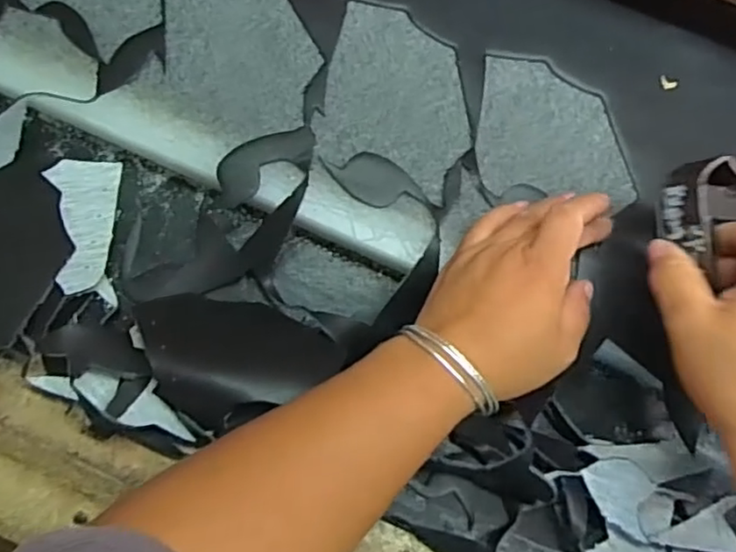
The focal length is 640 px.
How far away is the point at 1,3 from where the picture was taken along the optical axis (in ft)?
1.391

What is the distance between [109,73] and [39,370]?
0.201 metres

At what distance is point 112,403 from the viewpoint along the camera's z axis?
384mm

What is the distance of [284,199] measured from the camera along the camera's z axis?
1.350ft

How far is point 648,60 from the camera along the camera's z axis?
1.447 ft

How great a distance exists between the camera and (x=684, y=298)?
1.067ft

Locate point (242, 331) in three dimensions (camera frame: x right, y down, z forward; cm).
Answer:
(-9.0, 3.7, 46.0)

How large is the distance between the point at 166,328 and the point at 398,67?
23.4cm

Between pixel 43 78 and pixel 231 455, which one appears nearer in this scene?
pixel 231 455

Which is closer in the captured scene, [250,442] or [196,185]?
[250,442]

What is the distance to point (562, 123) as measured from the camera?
434 mm

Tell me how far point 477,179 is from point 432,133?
0.147ft

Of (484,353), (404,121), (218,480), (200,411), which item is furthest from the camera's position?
(404,121)

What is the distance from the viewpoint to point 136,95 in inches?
16.50

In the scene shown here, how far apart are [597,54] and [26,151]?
0.416 meters

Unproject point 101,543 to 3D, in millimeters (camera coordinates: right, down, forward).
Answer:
(-101, 99, 251)

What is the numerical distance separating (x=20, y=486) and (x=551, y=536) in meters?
0.303

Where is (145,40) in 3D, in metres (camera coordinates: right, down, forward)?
(-0.158, -0.167, 0.427)

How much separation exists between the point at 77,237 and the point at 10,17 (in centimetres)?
16.6

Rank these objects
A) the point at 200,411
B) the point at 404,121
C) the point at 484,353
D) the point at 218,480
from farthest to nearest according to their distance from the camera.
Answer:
the point at 404,121
the point at 200,411
the point at 484,353
the point at 218,480

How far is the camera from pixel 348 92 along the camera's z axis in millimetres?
429

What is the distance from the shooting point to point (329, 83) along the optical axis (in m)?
0.429

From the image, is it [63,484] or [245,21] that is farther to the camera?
[245,21]
